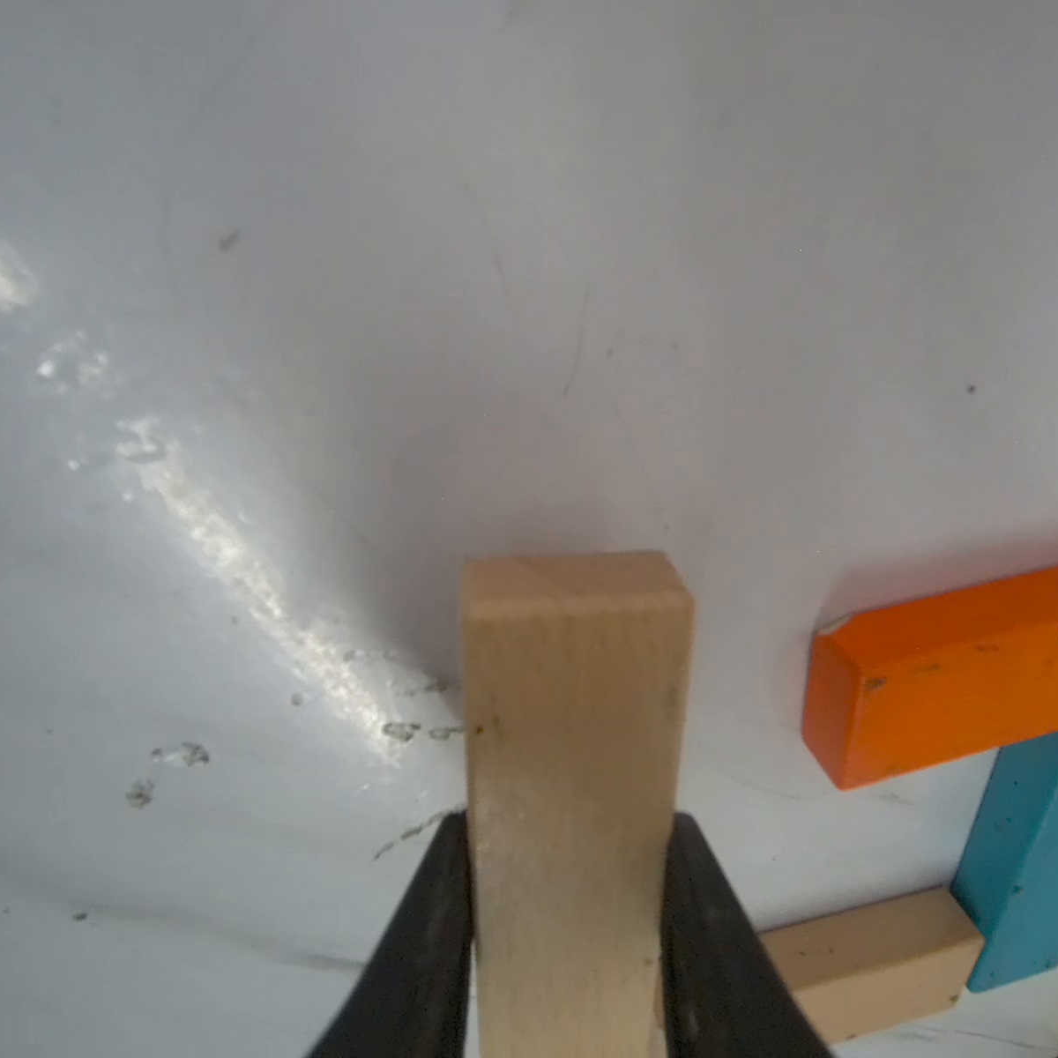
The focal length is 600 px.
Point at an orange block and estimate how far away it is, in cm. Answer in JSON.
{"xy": [972, 670], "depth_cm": 10.7}
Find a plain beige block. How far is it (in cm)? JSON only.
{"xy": [578, 626], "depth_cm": 6.9}
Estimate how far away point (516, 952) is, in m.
0.083
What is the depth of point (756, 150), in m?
0.078
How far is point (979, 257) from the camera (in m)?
0.090
